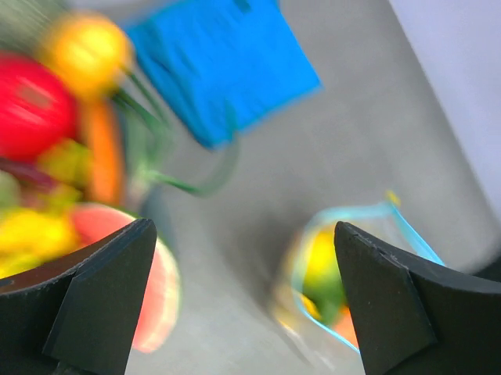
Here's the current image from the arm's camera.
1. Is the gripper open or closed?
It is open.
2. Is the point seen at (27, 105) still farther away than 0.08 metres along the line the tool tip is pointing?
Yes.
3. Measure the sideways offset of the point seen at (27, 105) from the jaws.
That's 0.156 metres to the left.
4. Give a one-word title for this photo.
Produce
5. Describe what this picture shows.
A blurry view past two dark gripper fingers shows a grey surface with a pile of colourful items that look like fruit and vegetables on the left, a bright blue flat item at the top, and a light-blue-edged clear bag or container with colourful contents on the right.
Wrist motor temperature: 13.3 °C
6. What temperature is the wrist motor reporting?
13.3 °C
